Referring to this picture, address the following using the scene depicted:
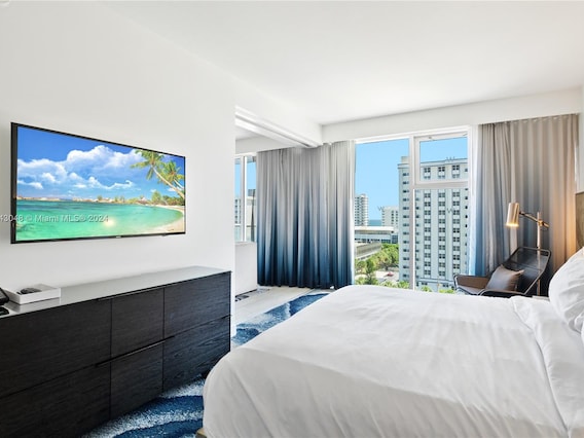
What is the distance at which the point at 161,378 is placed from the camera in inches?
85.4

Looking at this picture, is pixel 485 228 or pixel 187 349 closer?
pixel 187 349

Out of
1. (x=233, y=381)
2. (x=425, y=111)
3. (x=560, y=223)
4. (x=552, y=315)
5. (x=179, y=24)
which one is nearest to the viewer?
(x=233, y=381)

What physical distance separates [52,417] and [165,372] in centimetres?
62

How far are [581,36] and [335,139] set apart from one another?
123 inches

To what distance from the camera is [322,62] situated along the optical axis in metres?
3.07

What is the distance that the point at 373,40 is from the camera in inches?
105

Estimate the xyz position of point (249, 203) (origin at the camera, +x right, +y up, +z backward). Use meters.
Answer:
(-0.77, 0.29, -6.10)

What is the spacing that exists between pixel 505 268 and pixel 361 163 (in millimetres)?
2534

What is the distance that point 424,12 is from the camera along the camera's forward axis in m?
2.29

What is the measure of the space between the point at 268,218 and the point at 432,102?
3.09m

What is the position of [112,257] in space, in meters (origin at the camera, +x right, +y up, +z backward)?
(-1.24, -0.27, -2.34)

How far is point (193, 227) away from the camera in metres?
2.97

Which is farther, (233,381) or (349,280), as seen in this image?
(349,280)

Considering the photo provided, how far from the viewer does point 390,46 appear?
276 centimetres

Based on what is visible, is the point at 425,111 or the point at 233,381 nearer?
the point at 233,381

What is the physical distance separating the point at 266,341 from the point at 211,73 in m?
2.60

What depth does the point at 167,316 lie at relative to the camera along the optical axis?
7.26ft

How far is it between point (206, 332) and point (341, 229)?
312cm

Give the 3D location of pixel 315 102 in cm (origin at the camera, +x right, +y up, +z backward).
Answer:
(30, 149, -419)

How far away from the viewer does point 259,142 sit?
582 cm

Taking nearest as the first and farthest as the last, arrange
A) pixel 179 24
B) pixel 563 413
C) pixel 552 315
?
pixel 563 413, pixel 552 315, pixel 179 24

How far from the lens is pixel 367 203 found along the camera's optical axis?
5.30 m
